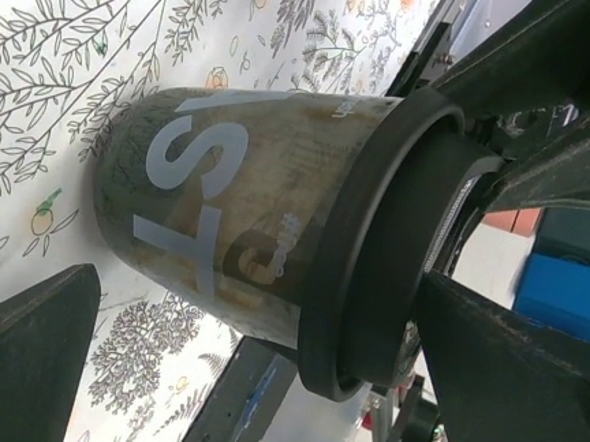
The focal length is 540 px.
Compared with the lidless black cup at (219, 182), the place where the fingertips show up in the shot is lower.
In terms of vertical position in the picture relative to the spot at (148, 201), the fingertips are further down.
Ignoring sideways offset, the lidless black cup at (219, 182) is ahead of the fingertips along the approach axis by 1.6 cm.
